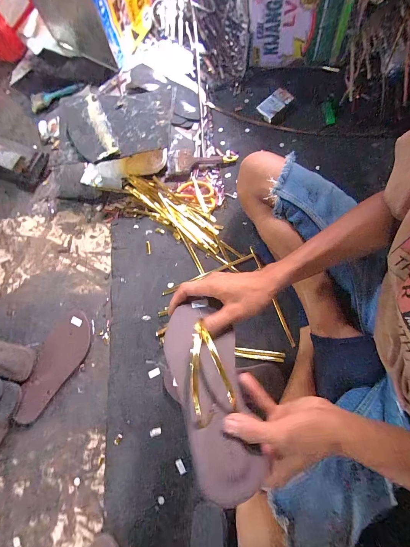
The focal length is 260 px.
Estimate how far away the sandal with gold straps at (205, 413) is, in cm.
31.6
